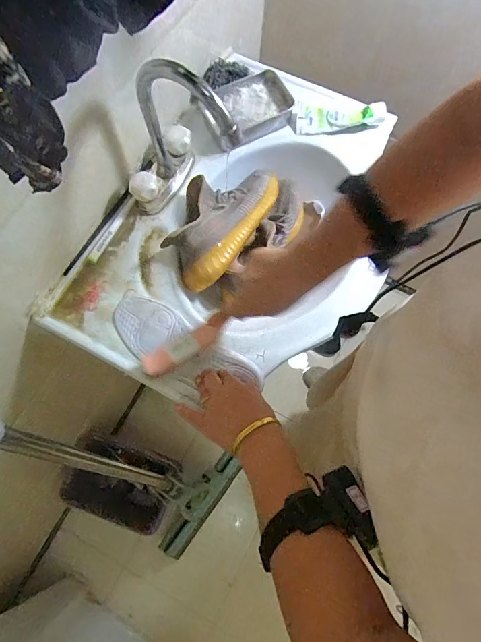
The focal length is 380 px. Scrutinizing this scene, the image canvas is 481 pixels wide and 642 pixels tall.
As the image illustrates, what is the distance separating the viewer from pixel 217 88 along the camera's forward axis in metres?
0.647

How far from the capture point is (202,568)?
1110 mm

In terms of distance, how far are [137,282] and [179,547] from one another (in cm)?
84.2

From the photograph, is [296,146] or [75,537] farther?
[75,537]

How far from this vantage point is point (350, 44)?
0.728 metres

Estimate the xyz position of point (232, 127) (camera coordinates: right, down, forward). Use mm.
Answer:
(-9, -219, 428)

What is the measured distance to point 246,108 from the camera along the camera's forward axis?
26.03 inches

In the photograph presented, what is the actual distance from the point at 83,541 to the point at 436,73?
4.673 ft

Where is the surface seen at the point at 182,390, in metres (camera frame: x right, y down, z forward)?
(-0.080, 0.095, 0.519)

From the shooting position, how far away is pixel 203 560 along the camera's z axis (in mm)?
1115

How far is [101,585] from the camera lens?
3.479 feet

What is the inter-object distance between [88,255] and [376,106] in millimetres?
531

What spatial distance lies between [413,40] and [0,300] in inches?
32.13

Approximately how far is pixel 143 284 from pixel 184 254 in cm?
7.8

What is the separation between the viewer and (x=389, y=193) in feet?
1.167

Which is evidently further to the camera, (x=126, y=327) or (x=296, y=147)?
(x=296, y=147)

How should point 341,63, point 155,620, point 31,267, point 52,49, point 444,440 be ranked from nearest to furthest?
point 444,440, point 52,49, point 31,267, point 341,63, point 155,620

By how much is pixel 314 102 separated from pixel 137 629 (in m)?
1.354

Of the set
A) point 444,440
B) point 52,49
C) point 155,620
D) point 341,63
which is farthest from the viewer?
point 155,620

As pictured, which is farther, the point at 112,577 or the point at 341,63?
the point at 112,577

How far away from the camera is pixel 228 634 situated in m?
1.073

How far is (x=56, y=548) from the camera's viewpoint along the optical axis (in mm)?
1048

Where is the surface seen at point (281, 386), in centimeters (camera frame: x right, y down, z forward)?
(13.7, 22.0, 126.2)
